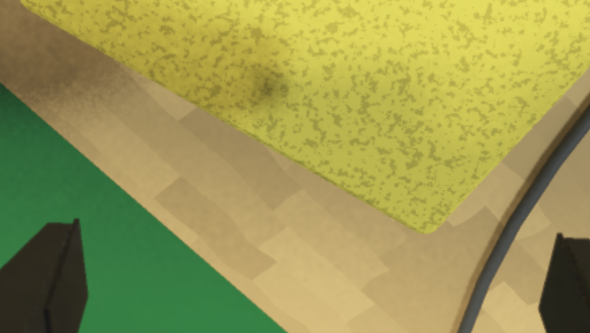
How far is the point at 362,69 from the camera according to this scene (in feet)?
0.64

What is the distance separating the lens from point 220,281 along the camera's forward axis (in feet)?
0.89

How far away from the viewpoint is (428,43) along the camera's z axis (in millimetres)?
192

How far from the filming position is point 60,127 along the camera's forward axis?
0.24 meters

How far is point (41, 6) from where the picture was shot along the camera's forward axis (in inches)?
7.41

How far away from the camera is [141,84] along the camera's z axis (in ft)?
0.77

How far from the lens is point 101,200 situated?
0.26 m

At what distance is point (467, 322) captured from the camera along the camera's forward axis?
272 millimetres

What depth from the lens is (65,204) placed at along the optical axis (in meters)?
0.26
